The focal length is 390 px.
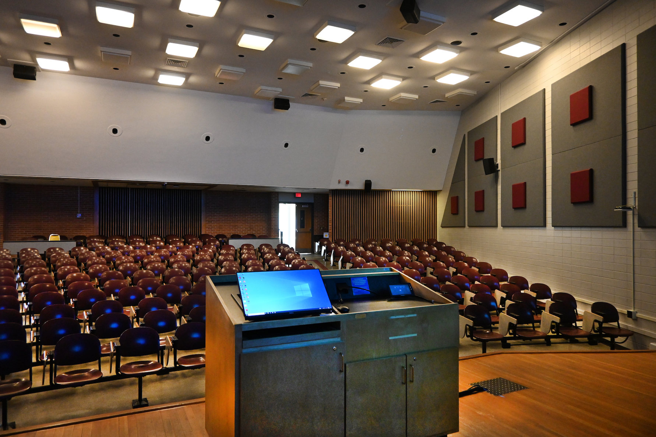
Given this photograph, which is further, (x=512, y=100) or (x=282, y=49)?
(x=512, y=100)

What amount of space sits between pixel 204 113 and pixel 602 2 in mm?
9593

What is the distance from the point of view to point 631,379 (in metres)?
4.03

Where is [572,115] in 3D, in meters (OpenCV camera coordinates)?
(5.00, -2.11, 8.05)

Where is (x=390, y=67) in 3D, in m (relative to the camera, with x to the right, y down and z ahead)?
(1.54, -3.73, 9.71)

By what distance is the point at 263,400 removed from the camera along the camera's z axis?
2.14 m

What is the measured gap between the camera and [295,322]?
7.38 ft

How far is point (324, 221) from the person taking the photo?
54.7ft

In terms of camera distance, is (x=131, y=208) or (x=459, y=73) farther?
(x=131, y=208)

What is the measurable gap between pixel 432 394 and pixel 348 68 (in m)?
8.61

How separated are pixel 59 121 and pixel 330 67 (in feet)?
23.1

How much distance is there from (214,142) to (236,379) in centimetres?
1078

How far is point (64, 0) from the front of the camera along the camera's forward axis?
6.63 meters

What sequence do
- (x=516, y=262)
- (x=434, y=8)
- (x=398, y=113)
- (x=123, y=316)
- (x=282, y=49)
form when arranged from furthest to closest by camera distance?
(x=398, y=113), (x=516, y=262), (x=282, y=49), (x=434, y=8), (x=123, y=316)

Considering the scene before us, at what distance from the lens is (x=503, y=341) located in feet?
20.6

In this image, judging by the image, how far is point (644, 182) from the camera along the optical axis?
6.45 m

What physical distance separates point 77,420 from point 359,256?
8.91 metres

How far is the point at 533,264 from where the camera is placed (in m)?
9.44

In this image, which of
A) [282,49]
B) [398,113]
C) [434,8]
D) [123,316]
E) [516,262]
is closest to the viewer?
[123,316]

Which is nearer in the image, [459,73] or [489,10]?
[489,10]

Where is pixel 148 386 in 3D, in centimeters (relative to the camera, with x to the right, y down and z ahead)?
(-214, 201, 470)

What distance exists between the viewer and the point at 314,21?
7.44 metres

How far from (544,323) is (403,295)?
4584mm
